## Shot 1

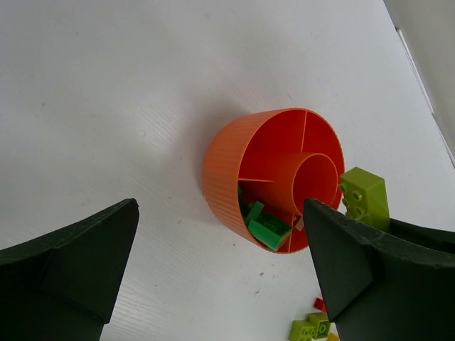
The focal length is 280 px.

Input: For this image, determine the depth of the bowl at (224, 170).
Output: 26.5 centimetres.
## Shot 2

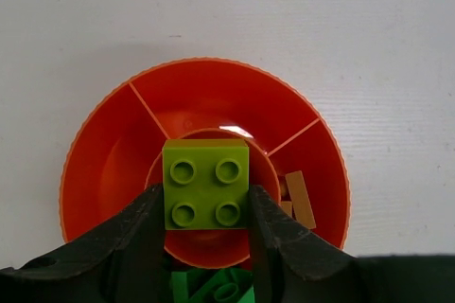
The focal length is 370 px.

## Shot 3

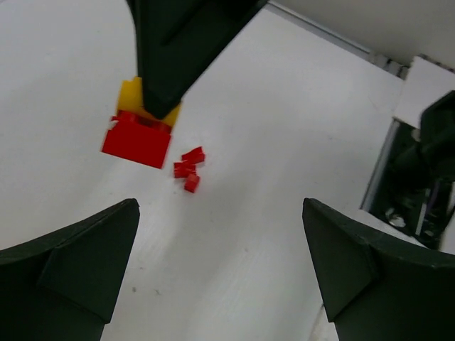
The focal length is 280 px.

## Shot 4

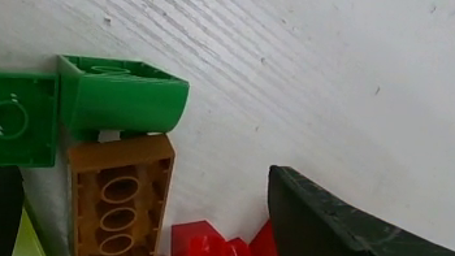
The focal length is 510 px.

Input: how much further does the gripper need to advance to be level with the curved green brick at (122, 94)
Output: 1.3 centimetres.
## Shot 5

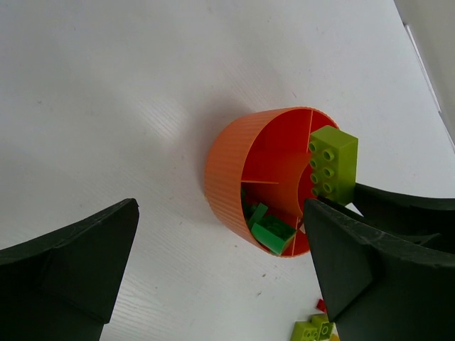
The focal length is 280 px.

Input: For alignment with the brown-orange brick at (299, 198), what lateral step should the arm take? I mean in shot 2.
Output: 4.8 centimetres right.
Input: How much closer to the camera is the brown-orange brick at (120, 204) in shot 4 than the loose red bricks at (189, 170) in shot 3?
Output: 22.0 centimetres.
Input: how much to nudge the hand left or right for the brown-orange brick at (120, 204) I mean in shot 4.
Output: 0.7 centimetres left.
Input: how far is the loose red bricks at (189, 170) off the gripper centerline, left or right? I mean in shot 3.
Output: 5.0 centimetres left.
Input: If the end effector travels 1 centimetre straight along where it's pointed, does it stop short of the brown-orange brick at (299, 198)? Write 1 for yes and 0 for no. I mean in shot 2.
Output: 1
